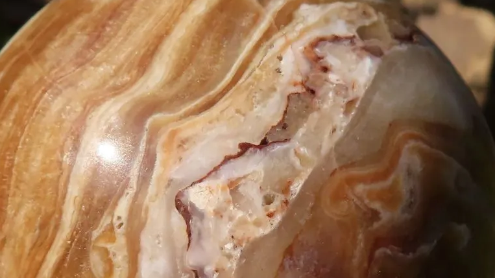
Straight-line distance, the blurred rock at 466,39 to the point at 107,237: 43 centimetres.
In this image, the depth of the point at 222,206 is roughly 46 centimetres.
The distance between the lens and the blurred rock at 466,39 is 82 centimetres.
Looking through the camera, the point at 107,237 is about 47 centimetres away.
The depth of the point at 357,140 is 47 centimetres.
